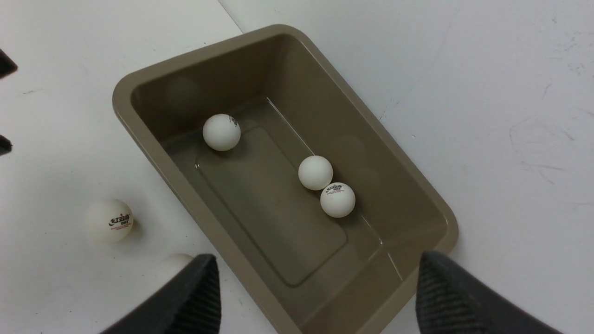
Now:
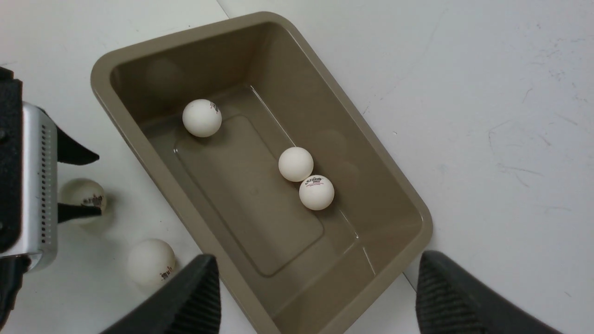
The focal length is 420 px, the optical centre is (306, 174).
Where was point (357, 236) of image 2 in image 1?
[381, 242]
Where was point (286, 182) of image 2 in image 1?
[306, 190]
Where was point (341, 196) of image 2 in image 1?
[363, 203]
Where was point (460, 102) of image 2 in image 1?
[478, 102]
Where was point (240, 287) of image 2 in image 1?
[267, 298]
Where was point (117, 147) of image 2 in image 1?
[141, 166]
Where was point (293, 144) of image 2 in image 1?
[312, 152]
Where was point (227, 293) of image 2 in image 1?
[254, 305]
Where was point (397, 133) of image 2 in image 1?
[415, 137]
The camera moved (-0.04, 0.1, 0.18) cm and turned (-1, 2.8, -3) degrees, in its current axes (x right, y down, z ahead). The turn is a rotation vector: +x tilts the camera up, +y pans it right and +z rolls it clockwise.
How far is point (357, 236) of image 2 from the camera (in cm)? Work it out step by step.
Same point in image 1: (381, 242)
Lens distortion: small
Without the rotation = (381, 242) rotated by (1, -2.8, 3) degrees = (356, 237)
Shift in x = 356 − 357 = -1 px, too small to triangulate
Estimated depth ≈ 50.4 cm
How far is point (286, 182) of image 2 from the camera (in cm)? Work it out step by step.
Same point in image 1: (306, 190)
Lens distortion: small
Without the rotation = (306, 190) rotated by (1, -2.8, 3) degrees = (285, 182)
Shift in x = 285 − 286 = -1 px, too small to triangulate
Estimated depth ≈ 49.1 cm
